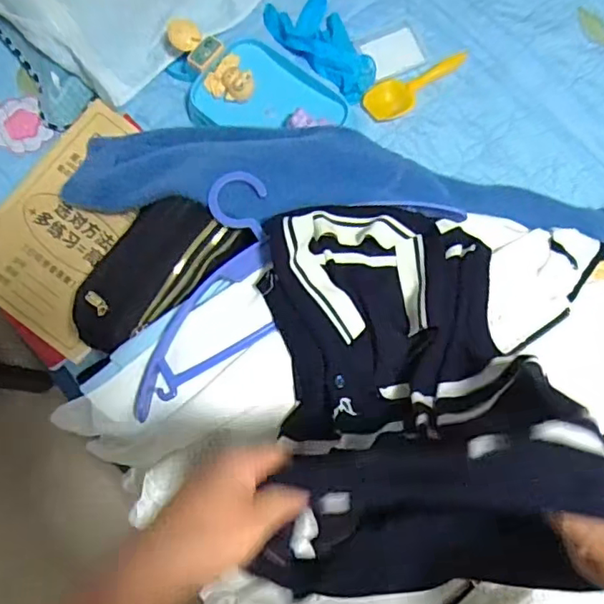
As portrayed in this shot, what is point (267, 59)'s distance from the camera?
0.776 m

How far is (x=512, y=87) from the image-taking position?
78.8 centimetres

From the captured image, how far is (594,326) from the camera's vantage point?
60.4 centimetres

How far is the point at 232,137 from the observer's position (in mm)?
759

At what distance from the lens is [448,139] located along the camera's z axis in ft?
2.562

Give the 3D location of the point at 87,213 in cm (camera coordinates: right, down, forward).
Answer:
(-27.3, -11.3, 72.4)

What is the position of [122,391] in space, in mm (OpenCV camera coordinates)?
(-178, 88, 563)

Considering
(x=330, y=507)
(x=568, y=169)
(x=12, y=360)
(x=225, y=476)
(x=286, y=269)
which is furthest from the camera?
(x=12, y=360)

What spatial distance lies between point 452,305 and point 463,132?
0.318m

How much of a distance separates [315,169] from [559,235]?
0.284m

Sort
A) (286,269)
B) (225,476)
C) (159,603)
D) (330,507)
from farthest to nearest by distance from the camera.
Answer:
(286,269) → (330,507) → (225,476) → (159,603)

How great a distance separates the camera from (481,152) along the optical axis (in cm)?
77.7

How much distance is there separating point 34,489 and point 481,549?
1.222 m

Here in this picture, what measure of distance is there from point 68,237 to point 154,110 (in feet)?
0.713

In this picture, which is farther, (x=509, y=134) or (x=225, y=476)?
(x=509, y=134)

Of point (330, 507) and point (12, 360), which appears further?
point (12, 360)

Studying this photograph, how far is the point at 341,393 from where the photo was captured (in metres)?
0.552

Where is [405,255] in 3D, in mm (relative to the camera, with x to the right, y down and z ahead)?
(110, -50, 604)

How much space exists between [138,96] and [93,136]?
84 mm

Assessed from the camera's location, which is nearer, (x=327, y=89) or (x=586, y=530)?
(x=586, y=530)

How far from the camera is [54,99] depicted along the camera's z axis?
0.754 meters

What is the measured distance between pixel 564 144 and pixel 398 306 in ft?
1.259

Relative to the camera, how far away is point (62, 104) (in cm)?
75.6
